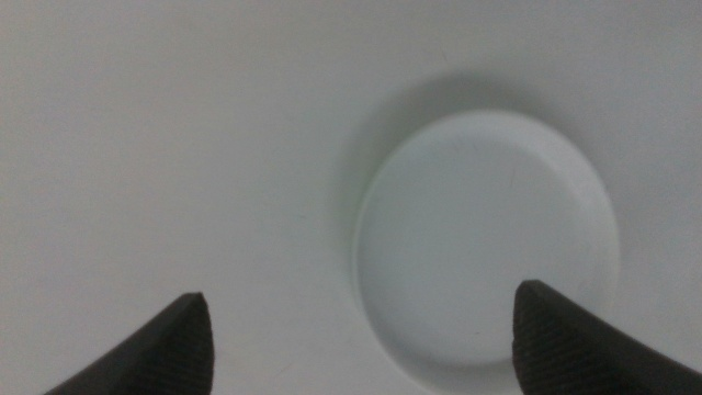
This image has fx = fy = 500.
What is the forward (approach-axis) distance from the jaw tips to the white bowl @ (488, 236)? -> That'd be 207 mm.
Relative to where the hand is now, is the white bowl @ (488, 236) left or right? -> For the white bowl @ (488, 236), it's right.
